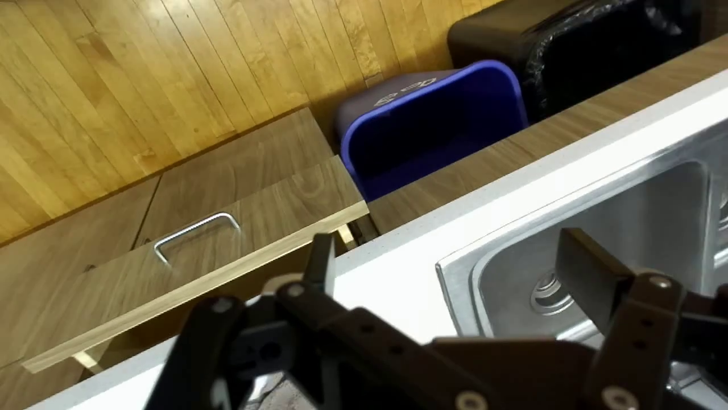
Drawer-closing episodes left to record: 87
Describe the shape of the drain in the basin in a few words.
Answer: Round, with a circular rim.
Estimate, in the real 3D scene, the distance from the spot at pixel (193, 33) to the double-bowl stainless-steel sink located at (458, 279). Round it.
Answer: 37 inches
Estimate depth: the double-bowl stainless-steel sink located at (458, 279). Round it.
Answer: 22 inches
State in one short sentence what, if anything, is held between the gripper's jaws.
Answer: The gripper doesn't appear to be holding anything.
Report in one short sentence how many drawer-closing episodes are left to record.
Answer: There are 87 drawer-closing episodes left to record.
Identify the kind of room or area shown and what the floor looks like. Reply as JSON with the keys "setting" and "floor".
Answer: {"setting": "kitchen-style counter area", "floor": "yellowish wood planks"}
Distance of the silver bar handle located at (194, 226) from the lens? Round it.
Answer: 22 inches
